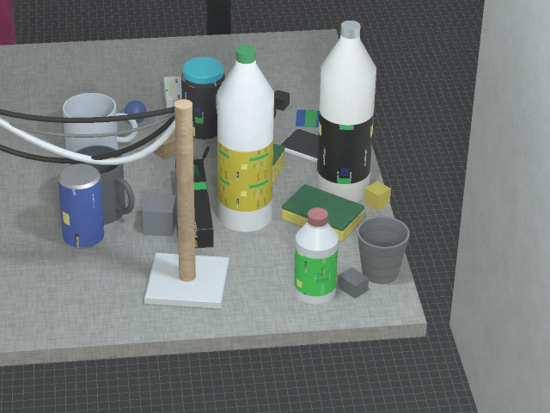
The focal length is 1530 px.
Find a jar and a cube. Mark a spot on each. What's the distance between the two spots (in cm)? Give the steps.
Jar: pixel (203, 94), depth ≈ 261.4 cm
Cube: pixel (159, 215), depth ≈ 242.6 cm
Gap across the image ≈ 21.4 cm
Depth gap = 261.4 - 242.6 = 18.8 cm
Straight-line distance = √(gap across the image² + depth gap²) = √(21.4² + 18.8²) = 28.5 cm
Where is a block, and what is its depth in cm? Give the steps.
Position in the image: (377, 195)
Edges: (371, 205), (383, 185)
Apparent size = √((383 - 371)² + (205 - 185)²) = 23 px
Real size ≈ 4.0 cm
Depth = focal length · real size / apparent size = 1530 · 4.0 / 23 = 266.1 cm
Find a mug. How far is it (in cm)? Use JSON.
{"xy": [93, 108], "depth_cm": 265.4}
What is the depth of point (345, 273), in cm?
234.1
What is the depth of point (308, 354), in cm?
341.8
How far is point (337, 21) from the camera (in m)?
4.636
